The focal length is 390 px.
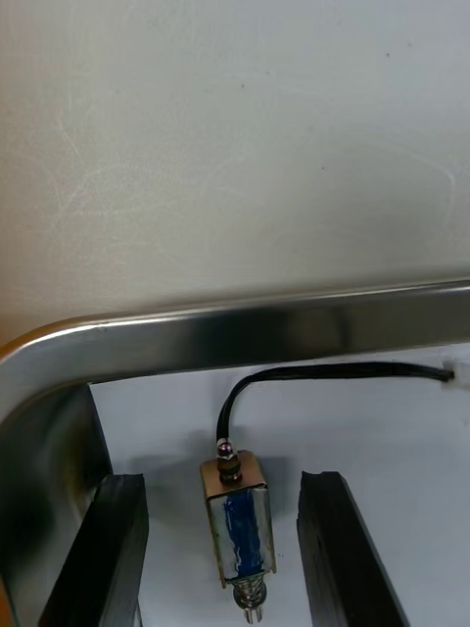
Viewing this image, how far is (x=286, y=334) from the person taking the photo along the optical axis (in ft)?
0.231

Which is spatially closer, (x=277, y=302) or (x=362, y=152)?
(x=277, y=302)

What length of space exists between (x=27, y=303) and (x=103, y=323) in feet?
0.132

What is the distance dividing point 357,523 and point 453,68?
0.347ft

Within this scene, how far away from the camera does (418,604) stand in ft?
0.404

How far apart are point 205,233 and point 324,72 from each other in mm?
46

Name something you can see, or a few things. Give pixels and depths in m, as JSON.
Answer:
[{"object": "metal tray", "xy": [255, 329], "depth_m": 0.070}]

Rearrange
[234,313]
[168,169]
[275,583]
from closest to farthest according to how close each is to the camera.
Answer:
[234,313], [168,169], [275,583]

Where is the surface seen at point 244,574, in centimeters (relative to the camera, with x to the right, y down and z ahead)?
(0.5, 7.1, 9.9)

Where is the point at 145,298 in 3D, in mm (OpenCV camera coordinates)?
(-20, -1, 98)

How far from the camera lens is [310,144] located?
3.60 inches

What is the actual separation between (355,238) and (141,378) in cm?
6.5

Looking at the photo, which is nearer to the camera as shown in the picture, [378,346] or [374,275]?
[378,346]

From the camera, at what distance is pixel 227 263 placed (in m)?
0.097

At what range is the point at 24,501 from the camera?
0.281 ft

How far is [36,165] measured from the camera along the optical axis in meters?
0.090

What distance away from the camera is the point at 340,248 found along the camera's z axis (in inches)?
3.83

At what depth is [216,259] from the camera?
9.7cm
